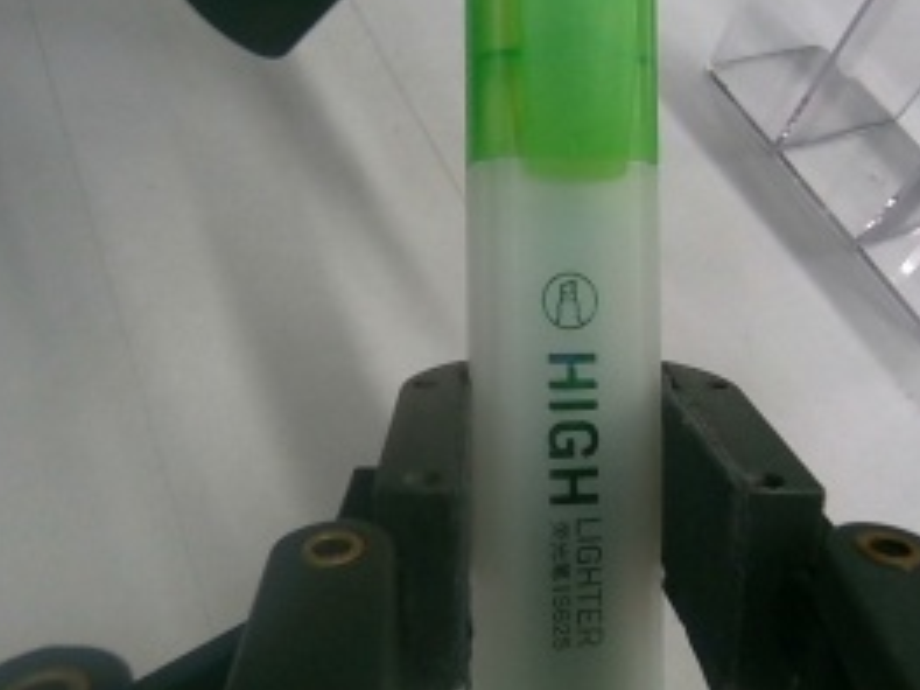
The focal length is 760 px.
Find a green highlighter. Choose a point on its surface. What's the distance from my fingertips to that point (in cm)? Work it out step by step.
Where the fingertips would meet: at (555, 428), depth ≈ 11.2 cm
Green highlighter: at (561, 19), depth ≈ 7.6 cm
Forward = object depth - fingertip depth = 7.6 - 11.2 = -3.6 cm
Right of the fingertips ≈ -0.2 cm
Down from the fingertips ≈ -4.3 cm
Straight-line distance = √(forward² + right² + down²) = √((-3.6)² + (-0.2)² + (-4.3)²) = 5.6 cm
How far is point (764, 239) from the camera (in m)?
0.223
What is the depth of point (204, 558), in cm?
14.8
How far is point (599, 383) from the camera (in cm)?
8.0
